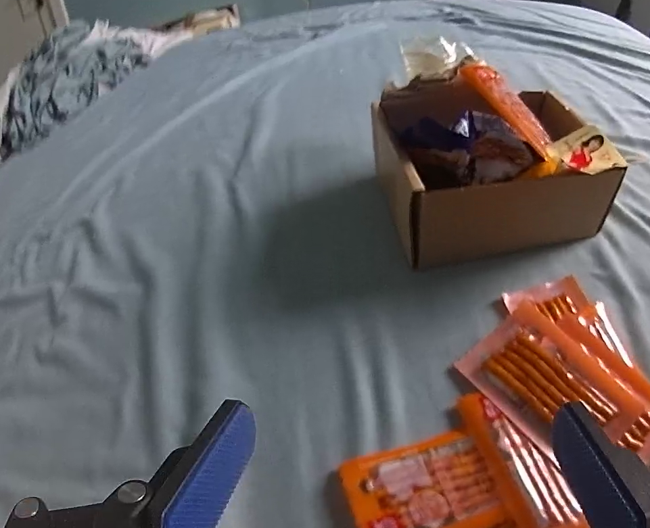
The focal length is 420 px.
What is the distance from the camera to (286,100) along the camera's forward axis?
1.760ft

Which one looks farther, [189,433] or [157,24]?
[157,24]

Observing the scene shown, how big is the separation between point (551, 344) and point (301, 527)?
0.625 feet

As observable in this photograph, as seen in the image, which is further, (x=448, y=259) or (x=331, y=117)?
(x=331, y=117)

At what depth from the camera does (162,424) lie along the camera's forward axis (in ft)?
0.843

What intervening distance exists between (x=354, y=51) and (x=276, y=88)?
167 millimetres

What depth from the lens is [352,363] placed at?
0.268 m

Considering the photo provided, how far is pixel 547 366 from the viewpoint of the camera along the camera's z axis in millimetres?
224

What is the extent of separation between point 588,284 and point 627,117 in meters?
0.321

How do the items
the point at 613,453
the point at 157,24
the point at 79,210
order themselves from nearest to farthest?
the point at 613,453, the point at 79,210, the point at 157,24

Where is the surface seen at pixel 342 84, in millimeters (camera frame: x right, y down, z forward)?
(16, -252, 549)

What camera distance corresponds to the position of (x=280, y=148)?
1.487 ft

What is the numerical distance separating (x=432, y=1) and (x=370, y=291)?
2.814 ft

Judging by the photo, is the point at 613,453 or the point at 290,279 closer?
the point at 613,453

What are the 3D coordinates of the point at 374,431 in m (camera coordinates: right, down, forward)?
(0.027, 0.100, 0.234)

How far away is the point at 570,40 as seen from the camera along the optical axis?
2.029 feet

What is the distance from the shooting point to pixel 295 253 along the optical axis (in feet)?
1.120

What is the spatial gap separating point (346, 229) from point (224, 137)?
9.47 inches

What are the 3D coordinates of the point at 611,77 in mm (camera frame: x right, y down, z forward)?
(436, -312, 501)

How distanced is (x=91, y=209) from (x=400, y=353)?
15.84 inches

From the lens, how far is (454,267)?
308mm

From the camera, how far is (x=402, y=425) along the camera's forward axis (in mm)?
234

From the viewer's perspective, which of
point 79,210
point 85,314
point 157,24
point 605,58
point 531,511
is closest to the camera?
point 531,511
